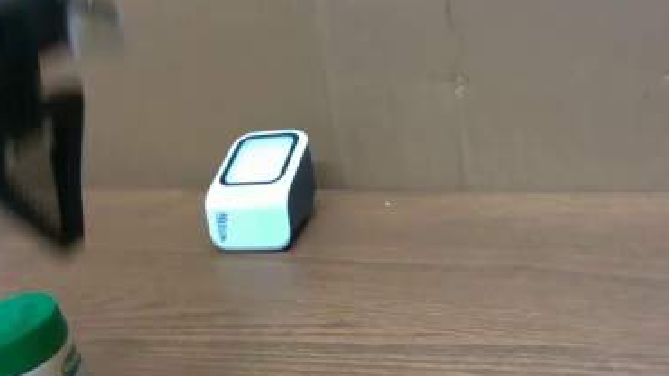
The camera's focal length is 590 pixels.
farther from lens, the surface at (x=409, y=331) or the surface at (x=581, y=204):
surface at (x=581, y=204)
closest between the surface at (x=220, y=51) and the surface at (x=459, y=42):
surface at (x=459, y=42)
depth at the surface at (x=87, y=299) (metres):
0.55
camera range gap the surface at (x=587, y=227) over the surface at (x=349, y=326) (metres):
0.08
the surface at (x=459, y=42) → the surface at (x=409, y=331) length (metres):
0.30
